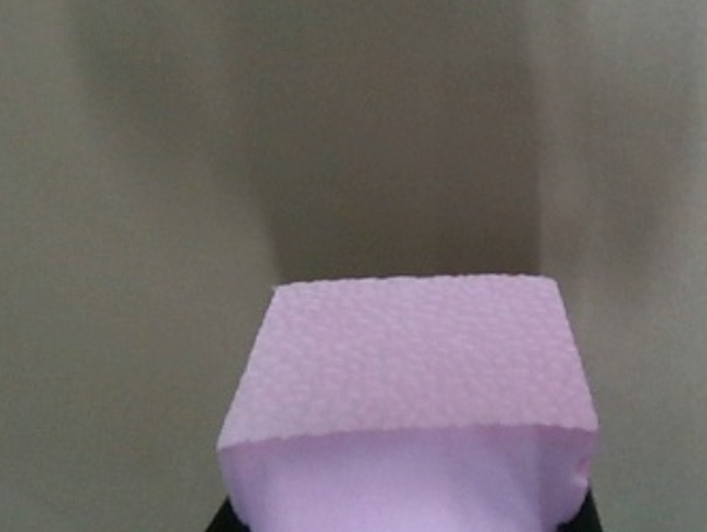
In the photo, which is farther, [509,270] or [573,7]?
[509,270]

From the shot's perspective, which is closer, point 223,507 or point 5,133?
point 223,507

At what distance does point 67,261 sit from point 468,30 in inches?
5.09

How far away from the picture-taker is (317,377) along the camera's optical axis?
0.15m

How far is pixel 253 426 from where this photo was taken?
0.14 meters

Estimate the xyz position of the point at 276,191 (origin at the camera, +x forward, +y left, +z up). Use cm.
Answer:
(20.9, 1.8, 1.9)

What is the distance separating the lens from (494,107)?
0.599ft

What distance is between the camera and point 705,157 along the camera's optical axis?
16.9 centimetres

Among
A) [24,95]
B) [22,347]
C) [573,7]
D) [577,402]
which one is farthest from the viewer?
[22,347]

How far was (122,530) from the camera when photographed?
0.26m

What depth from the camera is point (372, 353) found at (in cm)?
15.4

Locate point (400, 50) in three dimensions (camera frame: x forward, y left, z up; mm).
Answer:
(187, -11, 49)

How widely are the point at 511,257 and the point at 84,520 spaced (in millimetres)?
160

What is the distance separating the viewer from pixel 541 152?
0.18 m

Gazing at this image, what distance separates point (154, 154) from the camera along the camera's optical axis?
218 mm

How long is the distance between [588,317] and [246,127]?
9.5cm

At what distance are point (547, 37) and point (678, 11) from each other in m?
0.03

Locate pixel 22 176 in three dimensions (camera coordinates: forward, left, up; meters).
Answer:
(0.235, 0.088, 0.025)

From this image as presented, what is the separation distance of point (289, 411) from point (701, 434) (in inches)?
4.16

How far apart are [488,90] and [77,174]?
11.3 centimetres

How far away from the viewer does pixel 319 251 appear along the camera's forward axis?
0.21 metres

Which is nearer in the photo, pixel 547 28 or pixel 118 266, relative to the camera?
pixel 547 28

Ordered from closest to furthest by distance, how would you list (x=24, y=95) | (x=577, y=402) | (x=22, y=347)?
(x=577, y=402)
(x=24, y=95)
(x=22, y=347)
